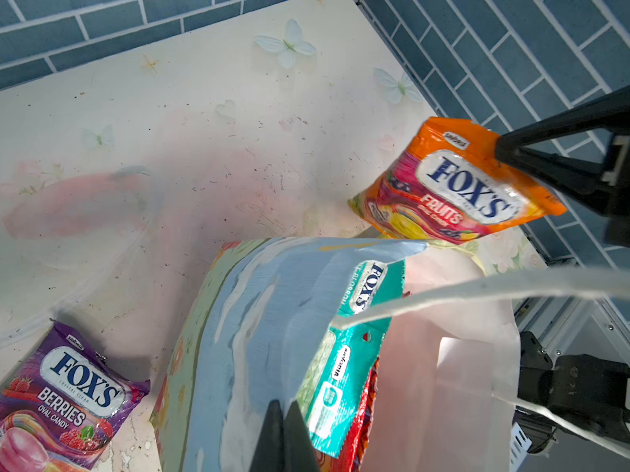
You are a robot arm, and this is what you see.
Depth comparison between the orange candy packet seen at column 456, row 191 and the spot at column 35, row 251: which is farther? The spot at column 35, row 251 is the farther one.
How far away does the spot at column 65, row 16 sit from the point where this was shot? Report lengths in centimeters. Around 33.5 centimeters.
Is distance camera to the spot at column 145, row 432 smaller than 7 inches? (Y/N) N
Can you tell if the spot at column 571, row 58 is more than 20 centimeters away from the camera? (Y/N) Y
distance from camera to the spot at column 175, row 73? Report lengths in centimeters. Roughly 41.5 centimeters.
